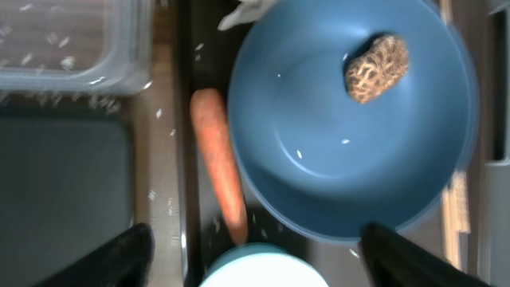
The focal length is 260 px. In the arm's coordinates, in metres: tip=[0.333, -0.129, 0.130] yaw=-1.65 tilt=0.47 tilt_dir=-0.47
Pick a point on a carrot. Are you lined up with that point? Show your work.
Carrot: at (208, 111)
Spot straight below the gripper: (227, 181)
Offset right in the picture ≈ -0.016 m
Offset up in the picture ≈ 0.055 m
Picture right, in the arm's axes = (cos(yaw), sin(yaw)) = (cos(-1.65), sin(-1.65)) = (-0.079, -0.997)
Picture up, in the arm's axes = (-sin(yaw), cos(yaw)) = (0.997, -0.079)
Move = offset right × picture right + offset up × picture up = -0.016 × (-0.079, -0.997) + 0.055 × (0.997, -0.079) = (0.056, 0.012) m
Target = tip + move = (0.333, -0.129) + (0.056, 0.012) = (0.389, -0.117) m
Length of the move = √(0.056² + 0.012²) = 0.057 m
Lined up (within 0.02 m)? 0.057 ≥ 0.02, so no
